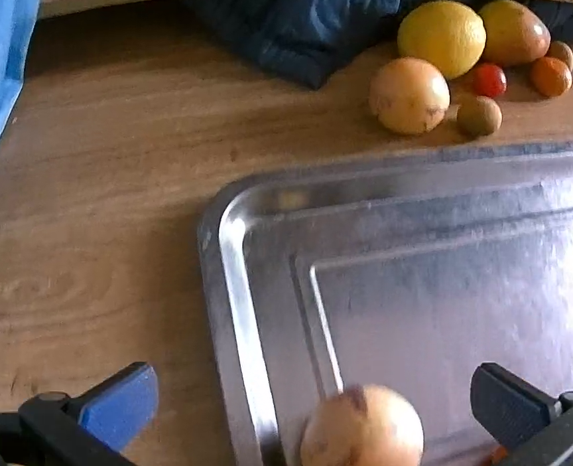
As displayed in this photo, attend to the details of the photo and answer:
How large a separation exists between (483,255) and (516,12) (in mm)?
193

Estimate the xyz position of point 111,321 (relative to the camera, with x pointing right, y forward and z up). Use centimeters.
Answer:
(-8.7, 23.0, -4.3)

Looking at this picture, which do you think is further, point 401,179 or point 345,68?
point 345,68

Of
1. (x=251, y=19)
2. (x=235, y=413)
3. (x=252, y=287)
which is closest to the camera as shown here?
(x=235, y=413)

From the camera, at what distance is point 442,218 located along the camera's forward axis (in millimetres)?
272

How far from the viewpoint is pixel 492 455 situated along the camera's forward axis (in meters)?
0.209

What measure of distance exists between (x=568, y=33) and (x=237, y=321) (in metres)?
0.389

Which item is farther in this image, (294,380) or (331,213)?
(331,213)

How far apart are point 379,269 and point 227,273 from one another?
8.0cm

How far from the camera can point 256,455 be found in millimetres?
198

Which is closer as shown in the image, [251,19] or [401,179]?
[401,179]

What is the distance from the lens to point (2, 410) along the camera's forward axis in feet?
0.661

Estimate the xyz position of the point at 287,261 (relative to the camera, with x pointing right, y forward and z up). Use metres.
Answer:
(0.000, 0.254, -0.015)

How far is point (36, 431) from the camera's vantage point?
7.8cm

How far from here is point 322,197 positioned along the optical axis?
266mm

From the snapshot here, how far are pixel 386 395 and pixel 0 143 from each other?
0.271 m

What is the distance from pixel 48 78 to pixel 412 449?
31.5 cm

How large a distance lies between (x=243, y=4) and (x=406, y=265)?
197mm

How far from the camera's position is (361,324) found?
0.790 ft

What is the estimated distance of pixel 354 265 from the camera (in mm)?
255

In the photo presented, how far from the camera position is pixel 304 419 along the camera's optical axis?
0.707 ft

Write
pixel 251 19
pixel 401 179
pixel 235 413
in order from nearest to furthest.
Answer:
1. pixel 235 413
2. pixel 401 179
3. pixel 251 19

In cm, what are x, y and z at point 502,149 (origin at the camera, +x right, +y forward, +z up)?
(13.5, 28.5, 5.4)
